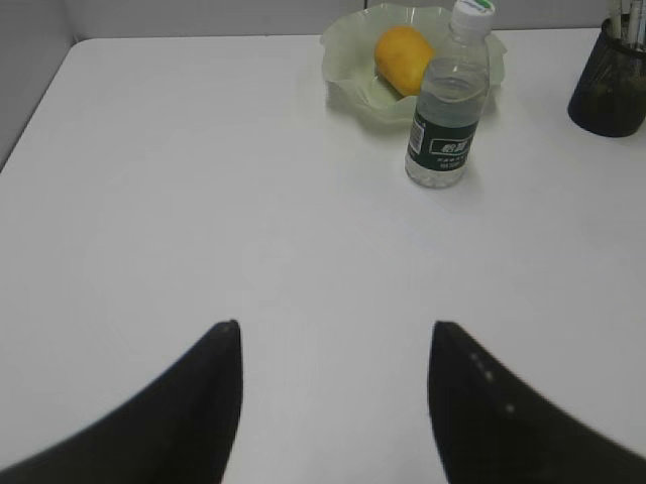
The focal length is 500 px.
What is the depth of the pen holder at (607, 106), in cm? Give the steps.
True size ≈ 9.2 cm
Edges: (597, 133), (632, 49)
Size in the image = √((632 - 597)² + (133 - 49)²) = 91 px
Distance from the camera = focal length · true size / size in the image = 500 · 9.2 / 91 = 50.5 cm
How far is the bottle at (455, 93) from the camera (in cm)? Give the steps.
True size ≈ 5.4 cm
Edges: (422, 83), (484, 102)
Size in the image = √((484 - 422)² + (102 - 83)²) = 65 px
Distance from the camera = focal length · true size / size in the image = 500 · 5.4 / 65 = 41.5 cm
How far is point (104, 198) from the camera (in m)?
0.471
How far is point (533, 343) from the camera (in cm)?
37.4
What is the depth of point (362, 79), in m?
0.607
